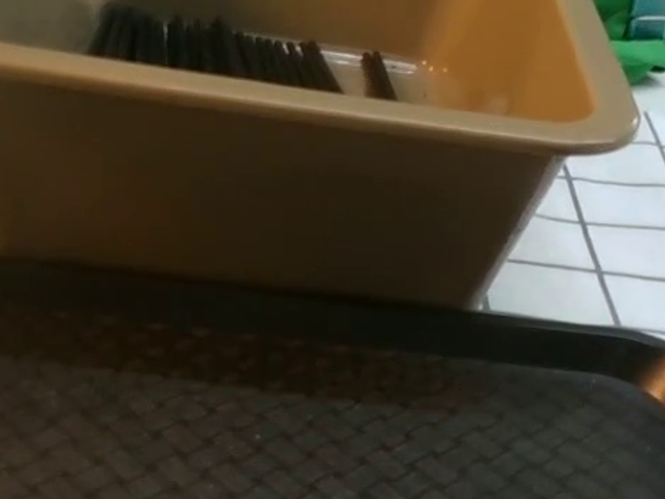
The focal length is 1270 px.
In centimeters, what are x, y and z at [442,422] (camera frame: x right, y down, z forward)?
(3.4, 5.3, 39.0)

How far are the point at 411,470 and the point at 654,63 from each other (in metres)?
0.37

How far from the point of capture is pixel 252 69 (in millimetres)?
614

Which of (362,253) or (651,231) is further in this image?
(651,231)

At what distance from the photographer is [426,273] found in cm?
42.1

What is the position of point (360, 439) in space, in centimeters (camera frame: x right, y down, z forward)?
(0.8, 5.7, 37.8)

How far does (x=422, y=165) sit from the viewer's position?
38.5cm

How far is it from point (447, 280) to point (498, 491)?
0.08 metres

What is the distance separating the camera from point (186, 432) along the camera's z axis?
14.54 inches

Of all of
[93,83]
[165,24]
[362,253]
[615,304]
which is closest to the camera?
[93,83]

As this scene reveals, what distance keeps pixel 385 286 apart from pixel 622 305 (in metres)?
0.11

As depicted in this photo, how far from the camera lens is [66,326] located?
1.335 feet

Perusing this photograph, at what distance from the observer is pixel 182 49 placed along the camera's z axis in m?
0.62

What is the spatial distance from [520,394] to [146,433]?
122 mm

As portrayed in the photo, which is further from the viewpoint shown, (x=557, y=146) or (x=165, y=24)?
(x=165, y=24)

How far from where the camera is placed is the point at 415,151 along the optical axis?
0.38 metres

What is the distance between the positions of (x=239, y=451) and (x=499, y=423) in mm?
84

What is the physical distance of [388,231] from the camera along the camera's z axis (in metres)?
0.41

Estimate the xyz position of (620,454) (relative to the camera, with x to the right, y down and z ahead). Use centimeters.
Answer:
(8.9, 6.3, 38.8)

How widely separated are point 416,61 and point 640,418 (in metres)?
0.30

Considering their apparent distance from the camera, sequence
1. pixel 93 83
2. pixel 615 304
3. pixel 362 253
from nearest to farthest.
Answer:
pixel 93 83
pixel 362 253
pixel 615 304

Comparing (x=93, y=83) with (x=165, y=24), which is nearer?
(x=93, y=83)

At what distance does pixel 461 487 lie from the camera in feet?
1.19
